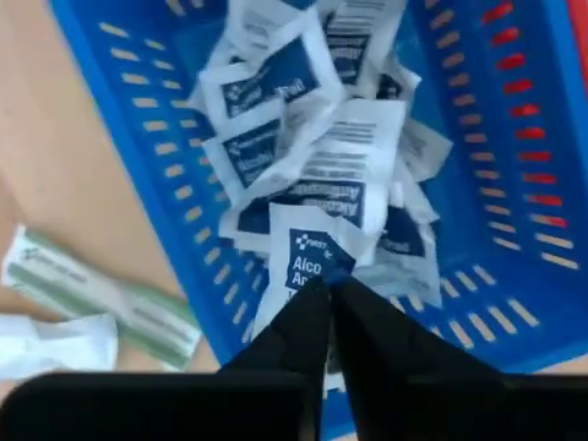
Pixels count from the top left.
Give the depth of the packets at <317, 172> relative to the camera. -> ~119 millimetres
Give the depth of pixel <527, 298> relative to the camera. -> ~131 millimetres
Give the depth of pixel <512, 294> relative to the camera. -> ~136 millimetres
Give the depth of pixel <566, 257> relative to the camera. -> ~121 millimetres
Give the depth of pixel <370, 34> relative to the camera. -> ~124 millimetres
